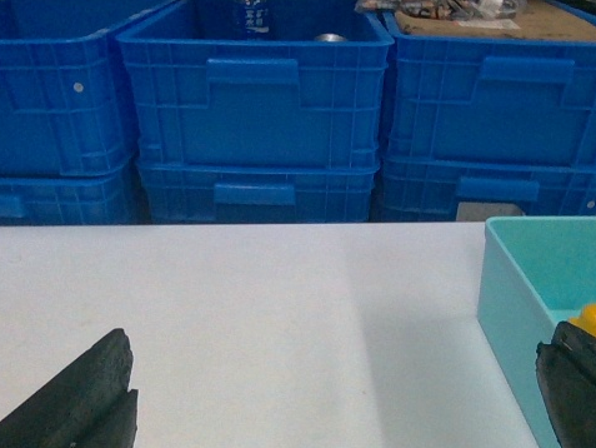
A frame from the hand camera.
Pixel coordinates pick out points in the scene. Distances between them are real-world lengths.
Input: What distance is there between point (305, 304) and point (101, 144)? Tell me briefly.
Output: From point (305, 304) to point (101, 144) it is 30.7 centimetres.
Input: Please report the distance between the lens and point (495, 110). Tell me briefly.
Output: The depth at point (495, 110) is 63.2 centimetres.
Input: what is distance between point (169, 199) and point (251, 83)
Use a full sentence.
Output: Measured point to point, point (169, 199) and point (251, 83) are 19.9 centimetres apart.
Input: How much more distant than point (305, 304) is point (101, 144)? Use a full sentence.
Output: Measured from the camera, point (101, 144) sits behind point (305, 304) by 9.3 centimetres.
